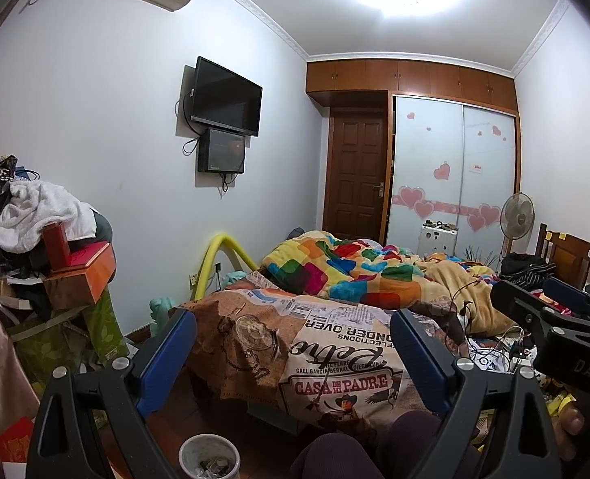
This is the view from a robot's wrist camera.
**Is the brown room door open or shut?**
The brown room door is shut.

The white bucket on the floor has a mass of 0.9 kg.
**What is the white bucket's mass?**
The white bucket's mass is 0.9 kg.

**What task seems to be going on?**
Tidying a messy bedroom.

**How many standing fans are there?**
There is one standing fan.

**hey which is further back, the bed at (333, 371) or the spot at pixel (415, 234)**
spot at pixel (415, 234)

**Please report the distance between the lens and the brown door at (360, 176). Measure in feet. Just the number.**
10.4

